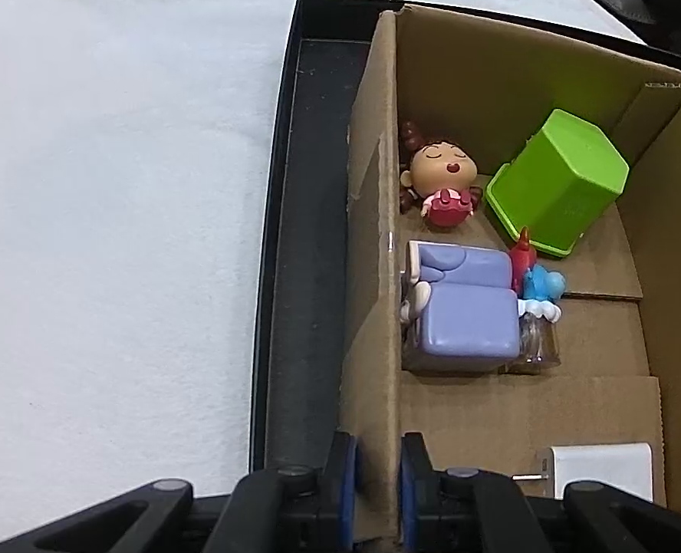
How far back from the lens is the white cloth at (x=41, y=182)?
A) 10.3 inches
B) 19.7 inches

A) 10.3 inches

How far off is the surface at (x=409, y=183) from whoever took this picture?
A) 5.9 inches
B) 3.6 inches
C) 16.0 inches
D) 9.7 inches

D) 9.7 inches

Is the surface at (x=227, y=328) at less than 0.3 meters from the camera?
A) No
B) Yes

B) Yes

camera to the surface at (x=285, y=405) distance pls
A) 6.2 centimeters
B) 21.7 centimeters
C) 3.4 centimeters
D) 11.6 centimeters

B) 21.7 centimeters

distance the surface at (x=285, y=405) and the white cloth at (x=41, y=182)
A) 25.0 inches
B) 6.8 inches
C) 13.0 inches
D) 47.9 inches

B) 6.8 inches

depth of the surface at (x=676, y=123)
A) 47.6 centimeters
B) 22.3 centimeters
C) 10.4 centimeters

B) 22.3 centimeters

